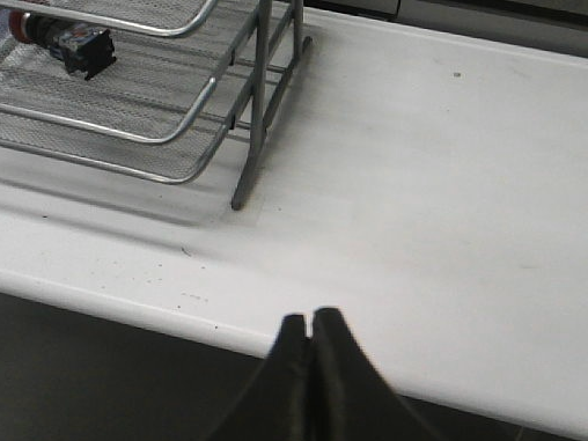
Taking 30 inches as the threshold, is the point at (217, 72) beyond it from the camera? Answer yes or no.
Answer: No.
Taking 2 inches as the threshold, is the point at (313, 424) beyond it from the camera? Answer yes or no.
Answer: Yes.
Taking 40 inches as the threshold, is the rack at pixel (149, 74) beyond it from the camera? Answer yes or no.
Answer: No.
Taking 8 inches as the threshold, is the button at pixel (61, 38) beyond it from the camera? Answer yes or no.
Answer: Yes.
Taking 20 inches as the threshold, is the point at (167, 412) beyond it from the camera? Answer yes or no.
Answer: Yes.
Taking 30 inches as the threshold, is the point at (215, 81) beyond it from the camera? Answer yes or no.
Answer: No.
